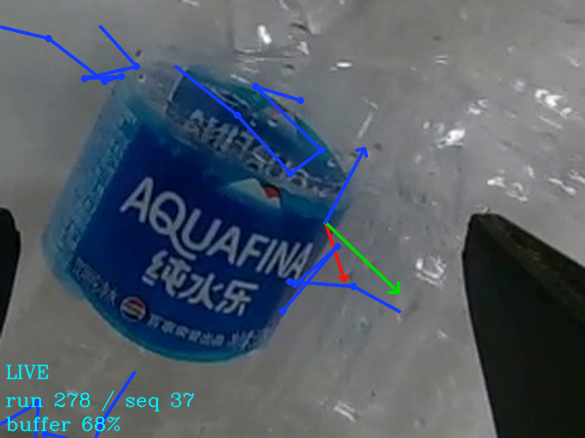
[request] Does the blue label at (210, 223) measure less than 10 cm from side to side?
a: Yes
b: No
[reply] a
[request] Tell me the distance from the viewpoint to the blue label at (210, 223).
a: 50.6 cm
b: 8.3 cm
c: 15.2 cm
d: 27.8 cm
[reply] c
